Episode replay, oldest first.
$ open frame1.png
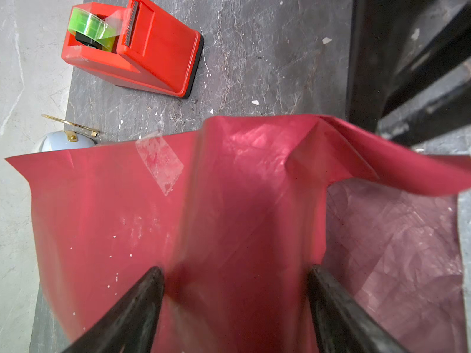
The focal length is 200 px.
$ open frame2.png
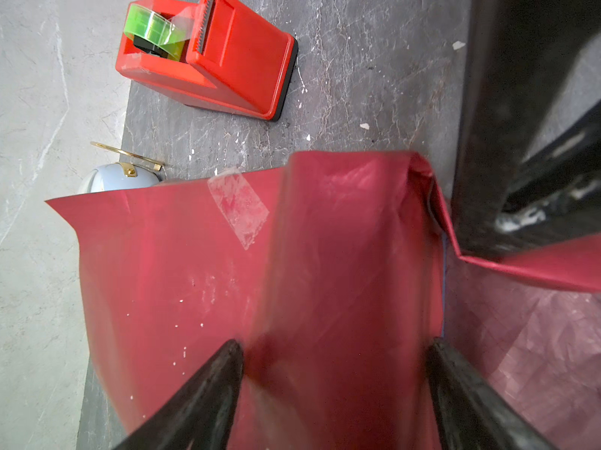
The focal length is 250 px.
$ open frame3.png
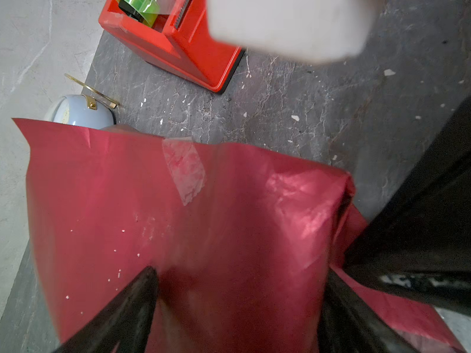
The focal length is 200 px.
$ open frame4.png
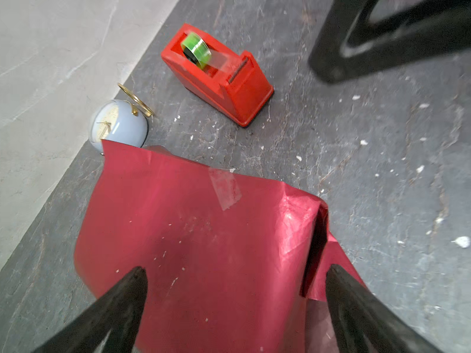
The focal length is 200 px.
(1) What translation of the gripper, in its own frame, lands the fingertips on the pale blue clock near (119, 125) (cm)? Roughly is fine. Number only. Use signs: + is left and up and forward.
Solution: +17, +1, +23
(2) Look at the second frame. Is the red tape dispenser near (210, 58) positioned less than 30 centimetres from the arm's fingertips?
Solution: yes
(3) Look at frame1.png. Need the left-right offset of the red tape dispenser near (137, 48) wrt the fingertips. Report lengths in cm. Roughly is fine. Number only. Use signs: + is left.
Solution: +8
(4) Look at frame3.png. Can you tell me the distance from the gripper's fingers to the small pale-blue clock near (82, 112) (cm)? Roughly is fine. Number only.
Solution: 27
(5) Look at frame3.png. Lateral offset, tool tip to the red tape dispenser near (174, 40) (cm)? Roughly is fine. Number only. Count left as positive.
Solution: +4
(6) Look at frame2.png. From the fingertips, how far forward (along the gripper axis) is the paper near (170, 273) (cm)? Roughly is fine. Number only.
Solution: 4
